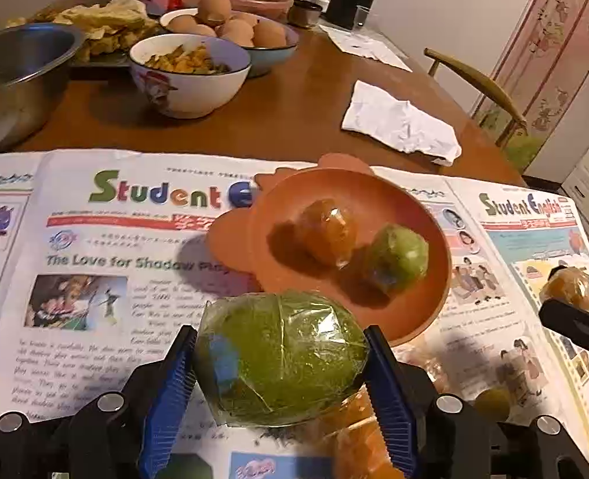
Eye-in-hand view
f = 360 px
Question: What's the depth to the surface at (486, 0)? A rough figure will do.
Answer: 111 cm

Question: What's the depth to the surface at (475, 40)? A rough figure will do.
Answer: 127 cm

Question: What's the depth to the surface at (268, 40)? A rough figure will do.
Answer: 41 cm

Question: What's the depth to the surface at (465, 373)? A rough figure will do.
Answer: 21 cm

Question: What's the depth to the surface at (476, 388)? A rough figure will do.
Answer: 20 cm

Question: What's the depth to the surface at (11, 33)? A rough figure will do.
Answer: 24 cm

